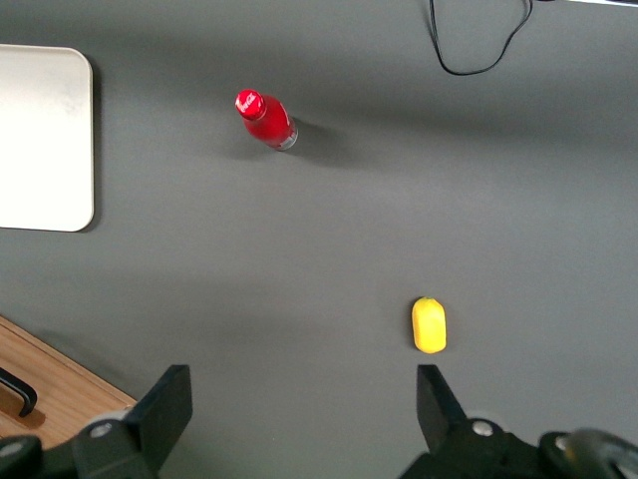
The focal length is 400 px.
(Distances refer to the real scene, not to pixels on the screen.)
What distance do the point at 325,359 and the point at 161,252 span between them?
0.965ft

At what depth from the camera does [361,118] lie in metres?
0.56

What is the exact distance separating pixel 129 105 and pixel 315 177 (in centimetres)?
28.2

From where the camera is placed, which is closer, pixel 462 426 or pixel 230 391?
pixel 462 426

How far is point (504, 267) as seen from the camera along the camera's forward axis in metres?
0.58

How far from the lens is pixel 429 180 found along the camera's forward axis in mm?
566

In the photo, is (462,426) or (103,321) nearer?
(462,426)

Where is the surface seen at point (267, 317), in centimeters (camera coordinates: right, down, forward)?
(-8.7, 12.3, 60.0)

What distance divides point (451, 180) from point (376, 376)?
1.037 feet

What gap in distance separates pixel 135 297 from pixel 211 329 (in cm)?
12.4

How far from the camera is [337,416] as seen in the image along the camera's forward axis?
62.1cm

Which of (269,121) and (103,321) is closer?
(269,121)

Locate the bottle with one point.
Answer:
(265,120)

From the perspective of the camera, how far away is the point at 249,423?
0.63 meters

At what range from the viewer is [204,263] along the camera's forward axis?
0.59 m

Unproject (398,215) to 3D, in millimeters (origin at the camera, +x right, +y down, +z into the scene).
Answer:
(106, -31, 573)

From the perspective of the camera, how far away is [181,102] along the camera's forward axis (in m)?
0.56

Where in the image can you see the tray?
(45, 140)

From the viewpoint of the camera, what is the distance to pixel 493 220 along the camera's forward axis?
572 mm
